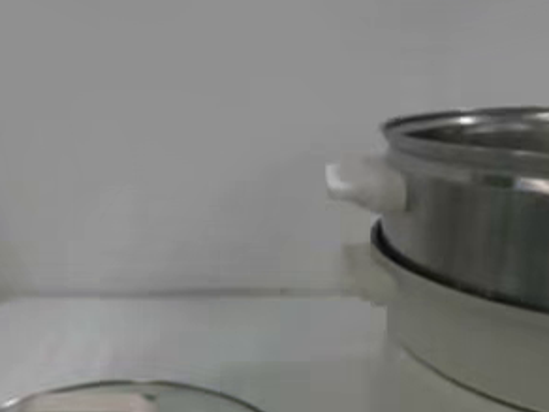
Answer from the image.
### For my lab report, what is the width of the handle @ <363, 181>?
From the image, the width of the handle @ <363, 181> is estimated at 1.7 inches.

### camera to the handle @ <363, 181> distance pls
Looking through the camera, the handle @ <363, 181> is about 14.2 inches away.

